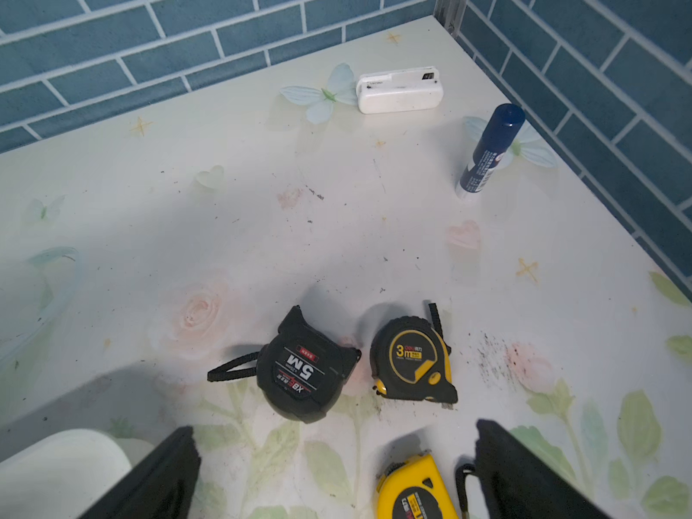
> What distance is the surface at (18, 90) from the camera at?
about 34.4 centimetres
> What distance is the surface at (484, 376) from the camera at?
about 26.2 centimetres
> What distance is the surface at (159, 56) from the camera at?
about 38.7 centimetres
